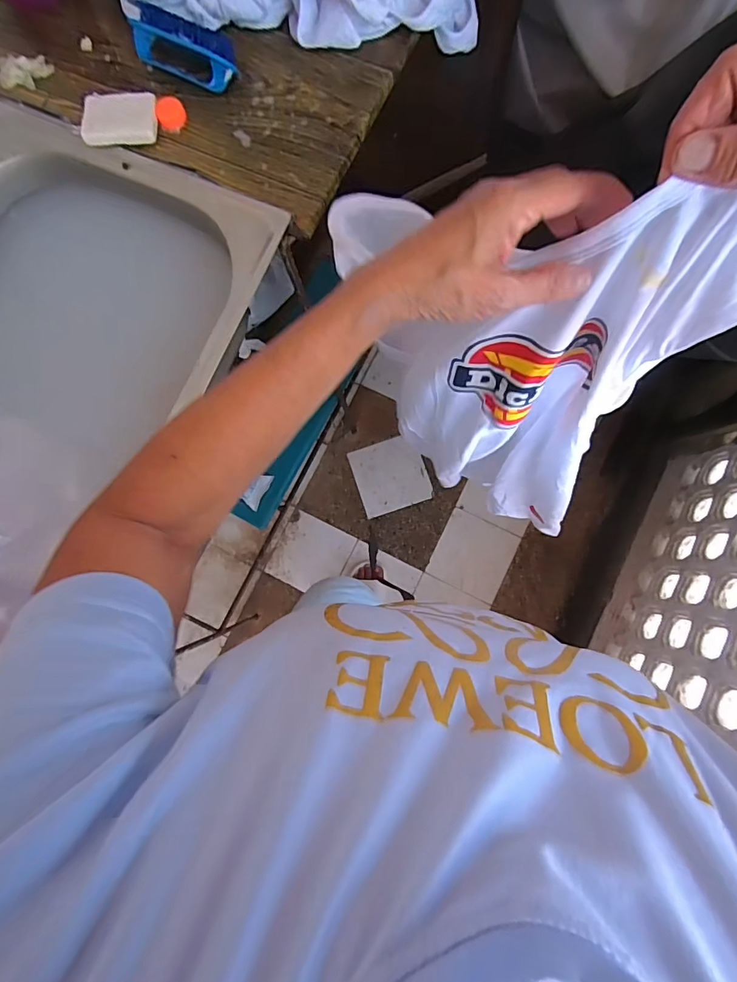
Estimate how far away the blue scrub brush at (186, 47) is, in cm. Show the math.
Edges: (128, 23), (237, 70)
Actual size parallel to the image plane ≈ 13.2 cm
Size in the image = √((237 - 128)² + (70 - 23)²) = 119 px
Focal length ≈ 460 px
Depth = focal length · actual size / size in the image = 460 · 13.2 / 119 = 51.0 cm
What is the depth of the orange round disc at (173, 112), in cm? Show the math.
Edges: (170, 95), (170, 133)
Actual size parallel to the image plane ≈ 4.3 cm
Size in the image = 133 - 95 = 38 px
Depth = focal length · actual size / size in the image = 460 · 4.3 / 38 = 52.1 cm
